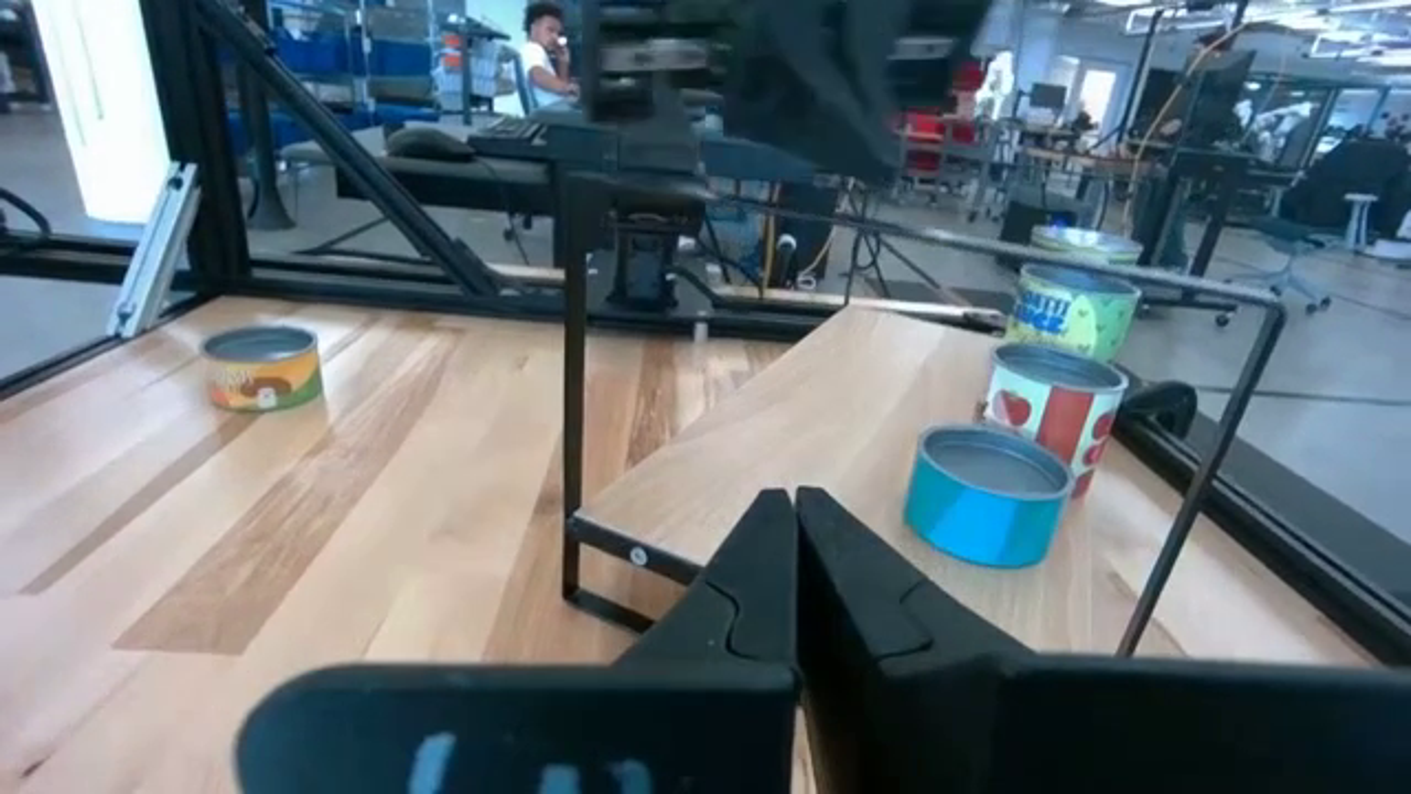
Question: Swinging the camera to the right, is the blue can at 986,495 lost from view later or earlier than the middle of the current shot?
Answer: Later.

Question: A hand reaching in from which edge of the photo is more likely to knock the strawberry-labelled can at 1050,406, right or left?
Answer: Right.

